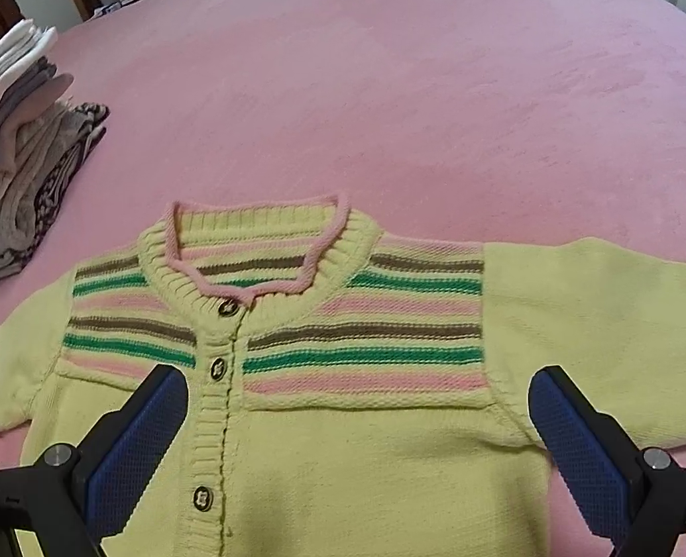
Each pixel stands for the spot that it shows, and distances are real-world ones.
A straight line from pixel (227, 51) to pixel (19, 187) would be 34.2 cm long.
Along the camera's viewing axis, pixel (227, 51) is 50.6 cm out.
Between pixel (336, 354) and pixel (195, 207), the distance is 15.8 cm.
